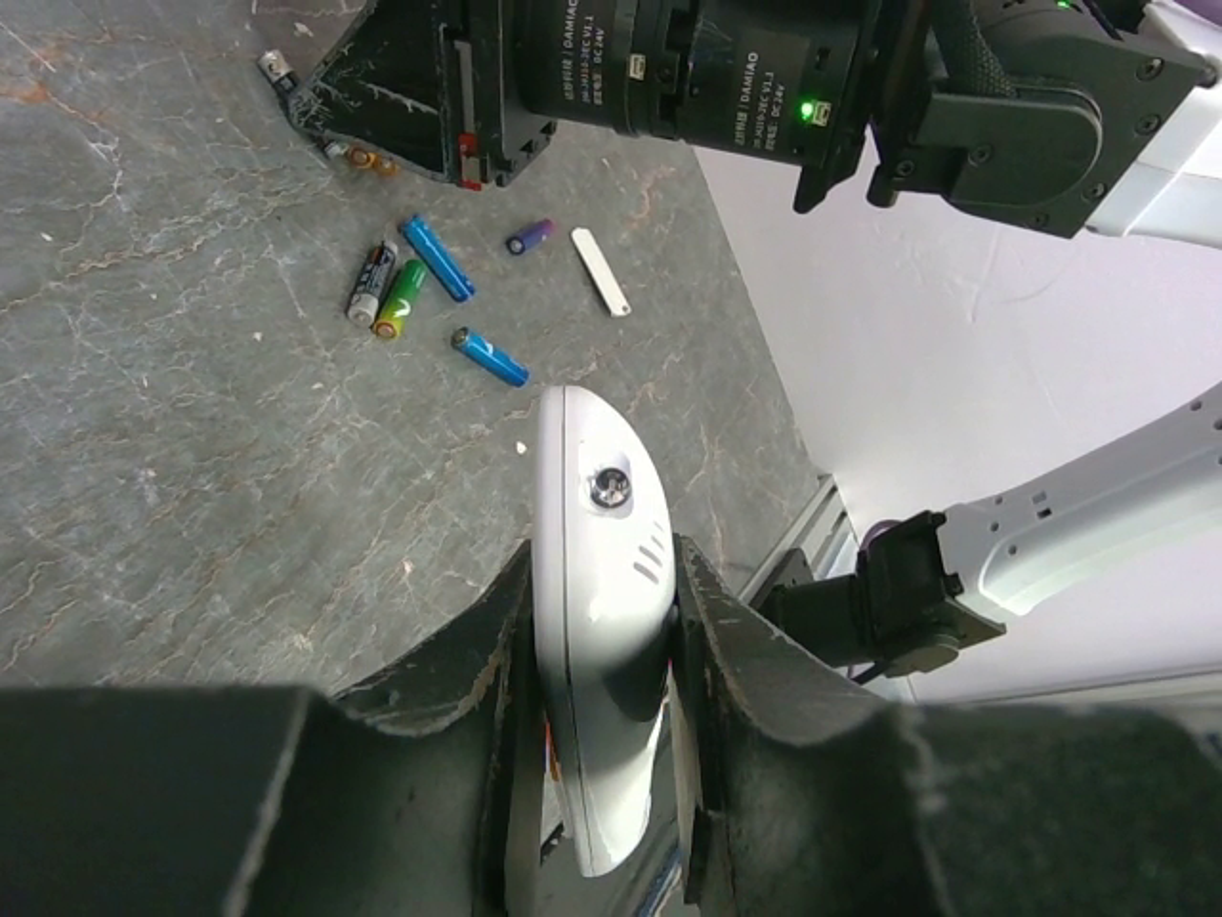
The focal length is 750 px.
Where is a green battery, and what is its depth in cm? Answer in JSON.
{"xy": [409, 281], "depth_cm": 31.2}
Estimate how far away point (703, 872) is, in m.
0.091
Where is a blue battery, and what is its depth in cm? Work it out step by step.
Pixel: (417, 234)
Edges: (409, 222), (469, 299)
Apparent span = √((469 - 409)² + (299 - 222)²) = 98 px
Physical span ≈ 4.2 cm
Distance from the camera = focal length × physical span / apparent span = 750 × 4.2 / 98 = 32.1 cm
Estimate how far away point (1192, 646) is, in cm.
73.4
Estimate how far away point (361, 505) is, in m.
0.270
